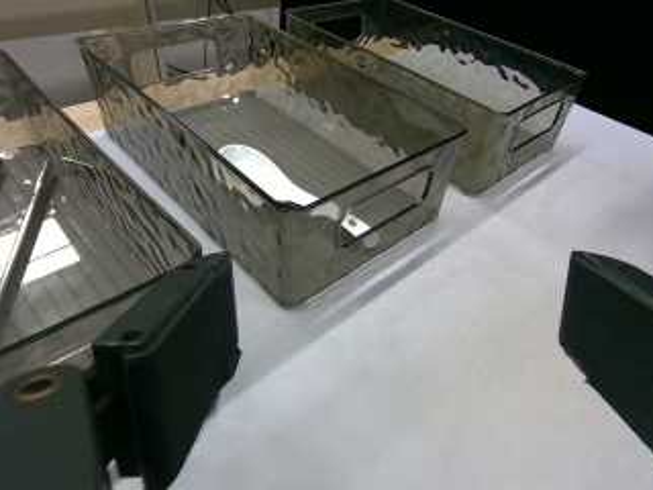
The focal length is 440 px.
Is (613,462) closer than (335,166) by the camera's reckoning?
Yes

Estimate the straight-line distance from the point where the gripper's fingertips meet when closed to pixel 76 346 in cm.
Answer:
12.9

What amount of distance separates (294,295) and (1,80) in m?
0.262

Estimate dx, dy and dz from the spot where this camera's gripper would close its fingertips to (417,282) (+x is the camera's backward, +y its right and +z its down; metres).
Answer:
(-0.177, 0.041, 0.017)

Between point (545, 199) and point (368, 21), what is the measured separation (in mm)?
309

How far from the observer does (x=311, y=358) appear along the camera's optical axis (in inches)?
9.61

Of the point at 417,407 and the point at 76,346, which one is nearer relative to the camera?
the point at 76,346

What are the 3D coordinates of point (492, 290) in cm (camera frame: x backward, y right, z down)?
(-28.7, 11.1, 3.1)

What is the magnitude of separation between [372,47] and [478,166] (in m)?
0.289

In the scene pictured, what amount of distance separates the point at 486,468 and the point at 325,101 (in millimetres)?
307

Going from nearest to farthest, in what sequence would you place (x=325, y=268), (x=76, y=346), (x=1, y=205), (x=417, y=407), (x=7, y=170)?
1. (x=76, y=346)
2. (x=417, y=407)
3. (x=325, y=268)
4. (x=1, y=205)
5. (x=7, y=170)

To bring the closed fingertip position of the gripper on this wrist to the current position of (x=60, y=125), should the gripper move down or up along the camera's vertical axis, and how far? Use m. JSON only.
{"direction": "up", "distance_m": 0.080}

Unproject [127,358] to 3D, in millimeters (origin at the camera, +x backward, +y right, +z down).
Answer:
(-65, -28, 16)

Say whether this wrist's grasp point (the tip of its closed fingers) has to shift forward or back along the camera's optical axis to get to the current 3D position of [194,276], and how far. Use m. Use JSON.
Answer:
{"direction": "back", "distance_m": 0.026}

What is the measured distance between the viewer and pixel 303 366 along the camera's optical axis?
24.0 centimetres

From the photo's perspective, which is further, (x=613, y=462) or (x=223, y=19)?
(x=223, y=19)

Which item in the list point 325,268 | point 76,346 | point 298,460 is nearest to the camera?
point 76,346

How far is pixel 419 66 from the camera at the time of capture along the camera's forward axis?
1.719 feet

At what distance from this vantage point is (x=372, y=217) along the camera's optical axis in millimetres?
330

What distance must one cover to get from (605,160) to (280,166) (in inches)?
12.81

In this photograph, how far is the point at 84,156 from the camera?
268 mm

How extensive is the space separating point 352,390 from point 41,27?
1.600m

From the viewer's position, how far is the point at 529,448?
0.210 metres

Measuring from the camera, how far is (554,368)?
0.802ft

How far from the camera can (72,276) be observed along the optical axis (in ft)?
0.895

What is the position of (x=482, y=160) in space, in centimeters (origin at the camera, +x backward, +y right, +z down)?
(-34.2, 12.4, -6.7)

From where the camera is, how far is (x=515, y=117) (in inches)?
12.65
